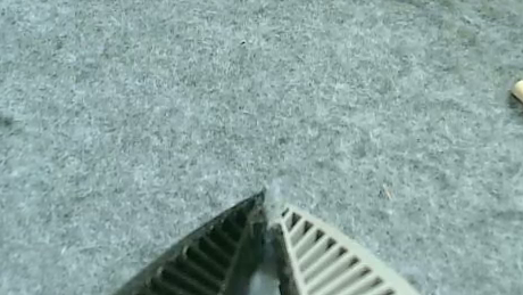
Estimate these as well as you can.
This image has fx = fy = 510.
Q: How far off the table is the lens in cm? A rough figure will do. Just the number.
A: 16
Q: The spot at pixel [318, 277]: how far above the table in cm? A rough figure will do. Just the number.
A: 6
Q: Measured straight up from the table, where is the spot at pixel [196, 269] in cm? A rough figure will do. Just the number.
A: 6
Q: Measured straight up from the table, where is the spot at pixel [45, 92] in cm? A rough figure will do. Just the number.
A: 0
